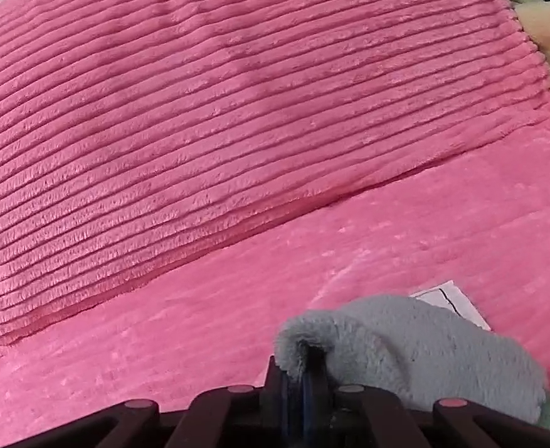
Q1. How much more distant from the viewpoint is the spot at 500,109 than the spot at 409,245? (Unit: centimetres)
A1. 13.5cm.

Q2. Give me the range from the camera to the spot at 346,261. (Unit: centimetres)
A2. 37.1cm.

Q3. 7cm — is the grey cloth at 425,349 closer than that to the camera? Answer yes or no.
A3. No.

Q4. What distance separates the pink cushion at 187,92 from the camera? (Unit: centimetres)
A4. 46.7cm.

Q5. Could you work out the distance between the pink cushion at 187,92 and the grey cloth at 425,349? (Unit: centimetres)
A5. 40.3cm.

